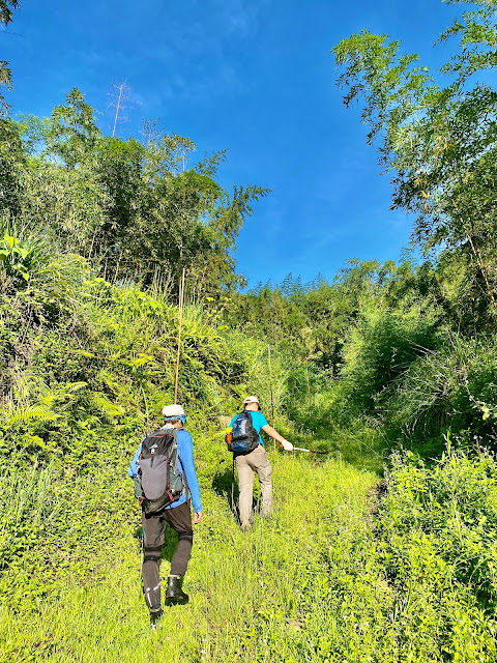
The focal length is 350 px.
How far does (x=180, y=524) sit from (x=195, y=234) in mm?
11652

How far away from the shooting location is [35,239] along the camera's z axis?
527 cm

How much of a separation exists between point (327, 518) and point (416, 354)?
5570 millimetres

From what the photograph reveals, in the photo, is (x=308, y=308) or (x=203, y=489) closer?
(x=203, y=489)

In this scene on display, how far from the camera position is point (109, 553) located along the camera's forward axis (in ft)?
11.3

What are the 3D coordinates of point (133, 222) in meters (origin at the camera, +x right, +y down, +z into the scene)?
(-3.98, -3.77, 12.16)

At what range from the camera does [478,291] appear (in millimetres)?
6285

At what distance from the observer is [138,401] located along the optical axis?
572 cm

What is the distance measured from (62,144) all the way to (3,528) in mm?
13722

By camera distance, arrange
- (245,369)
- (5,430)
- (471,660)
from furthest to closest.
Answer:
1. (245,369)
2. (5,430)
3. (471,660)

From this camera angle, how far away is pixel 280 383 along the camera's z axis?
920 cm

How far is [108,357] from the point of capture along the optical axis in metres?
5.65

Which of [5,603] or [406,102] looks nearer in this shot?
[5,603]

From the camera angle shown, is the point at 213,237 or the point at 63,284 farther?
the point at 213,237

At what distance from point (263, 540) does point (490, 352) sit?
4.47 meters

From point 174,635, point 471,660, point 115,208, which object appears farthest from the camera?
point 115,208

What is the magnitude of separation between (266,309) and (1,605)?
15.4 m

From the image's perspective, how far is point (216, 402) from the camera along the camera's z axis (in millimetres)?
7129

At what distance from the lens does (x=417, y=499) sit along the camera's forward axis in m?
3.62

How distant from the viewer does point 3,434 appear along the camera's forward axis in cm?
399

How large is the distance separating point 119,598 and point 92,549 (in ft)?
2.37

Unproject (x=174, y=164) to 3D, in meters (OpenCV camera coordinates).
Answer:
(-2.84, -6.42, 13.52)

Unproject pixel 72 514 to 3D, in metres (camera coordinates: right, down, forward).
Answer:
(-1.76, 1.84, 3.54)
